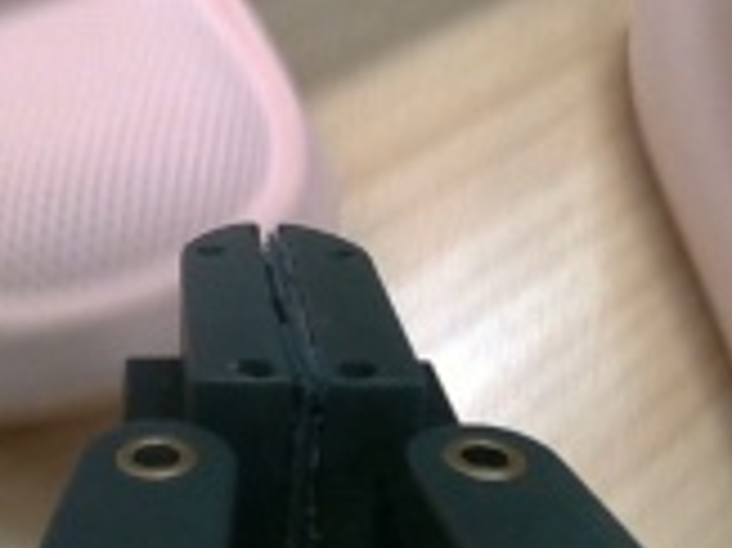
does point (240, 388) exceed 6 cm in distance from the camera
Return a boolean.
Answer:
true
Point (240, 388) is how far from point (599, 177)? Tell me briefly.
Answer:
roughly 15.5 cm
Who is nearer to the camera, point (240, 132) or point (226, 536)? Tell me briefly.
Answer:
The closer one is point (226, 536).
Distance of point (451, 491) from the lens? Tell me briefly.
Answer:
7.3 cm.
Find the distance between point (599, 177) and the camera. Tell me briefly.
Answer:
Close to 21.9 cm.
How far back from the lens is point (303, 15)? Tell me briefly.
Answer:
Estimated at 23.5 cm.
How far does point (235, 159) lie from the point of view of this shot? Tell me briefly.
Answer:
14.3 cm, roughly.
